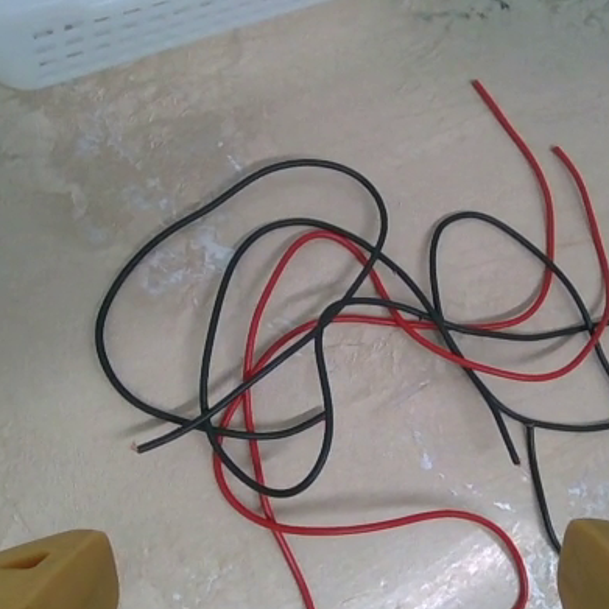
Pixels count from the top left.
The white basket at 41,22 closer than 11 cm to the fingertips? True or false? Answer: False
